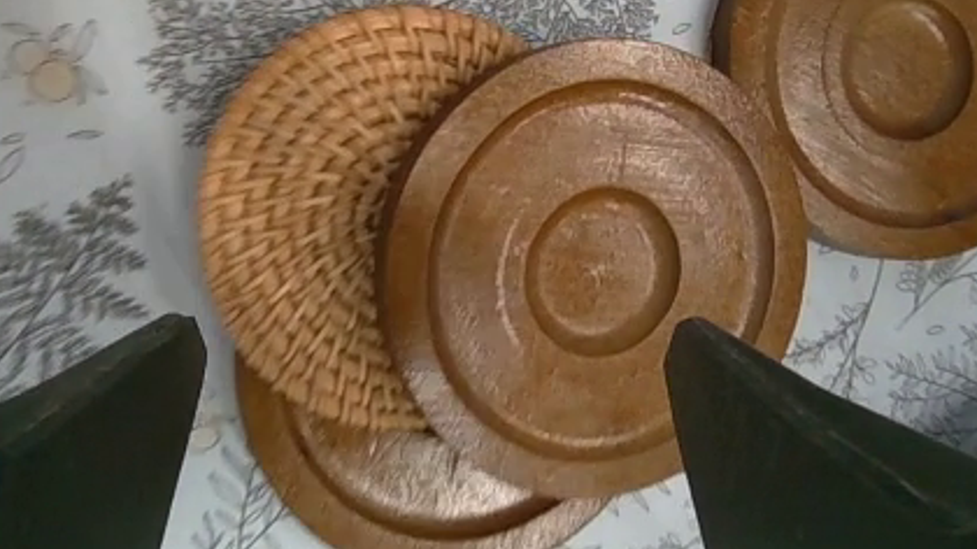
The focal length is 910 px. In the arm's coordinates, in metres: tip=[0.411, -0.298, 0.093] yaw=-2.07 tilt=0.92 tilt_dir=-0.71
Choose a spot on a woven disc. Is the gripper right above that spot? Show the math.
Woven disc: pixel (315, 212)
Spot straight below the gripper: (370, 309)
Offset right in the picture ≈ -0.012 m
Offset up in the picture ≈ 0.022 m
Picture right, in the arm's axes = (cos(yaw), sin(yaw)) = (cos(-2.07), sin(-2.07)) = (-0.479, -0.878)
Picture up, in the arm's axes = (-sin(yaw), cos(yaw)) = (0.878, -0.479)
Move = offset right * picture right + offset up * picture up = -0.012 * (-0.479, -0.878) + 0.022 * (0.878, -0.479) = (0.025, 0.000) m
New position = tip + move = (0.411, -0.298) + (0.025, 0.000) = (0.436, -0.298) m
Distance to move = sqrt(0.025^2 + 0.000^2) = 0.025 m
Lined up (within 0.02 m)? 0.025 >= 0.02, so no
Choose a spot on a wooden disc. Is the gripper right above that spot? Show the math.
Wooden disc: pixel (594, 266)
Spot straight below the gripper: (370, 309)
Offset right in the picture ≈ 0.054 m
Offset up in the picture ≈ 0.009 m
Picture right, in the arm's axes = (cos(yaw), sin(yaw)) = (cos(-2.07), sin(-2.07)) = (-0.479, -0.878)
Picture up, in the arm's axes = (-sin(yaw), cos(yaw)) = (0.878, -0.479)
Move = offset right * picture right + offset up * picture up = 0.054 * (-0.479, -0.878) + 0.009 * (0.878, -0.479) = (-0.018, -0.052) m
New position = tip + move = (0.411, -0.298) + (-0.018, -0.052) = (0.393, -0.350) m
Distance to move = sqrt((-0.018)^2 + (-0.052)^2) = 0.055 m
Lined up (within 0.02 m)? 0.055 >= 0.02, so no
